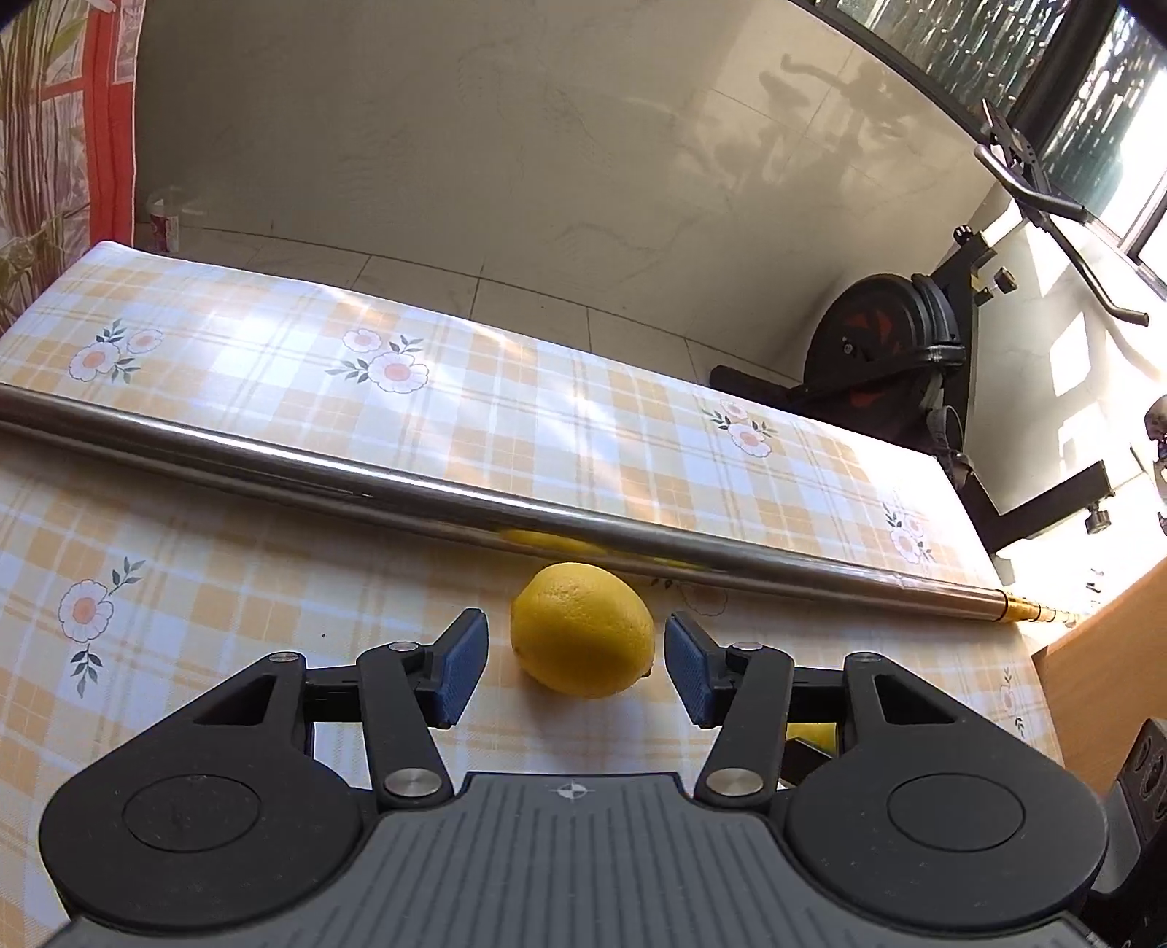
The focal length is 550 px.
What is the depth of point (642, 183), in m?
1.153
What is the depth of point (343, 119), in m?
0.971
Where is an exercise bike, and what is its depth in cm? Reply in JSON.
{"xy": [889, 367], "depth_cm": 104.6}
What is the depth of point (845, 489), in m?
0.429
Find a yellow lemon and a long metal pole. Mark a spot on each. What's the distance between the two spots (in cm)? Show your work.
Yellow lemon: at (581, 630), depth ≈ 20.8 cm
Long metal pole: at (228, 462), depth ≈ 21.9 cm
Offset across the image ≈ 17.9 cm
Depth offset = 21.9 − 20.8 = 1.1 cm
Straight-line distance = √(offset across the image² + depth offset²) = √(17.9² + 1.1²) = 17.9 cm
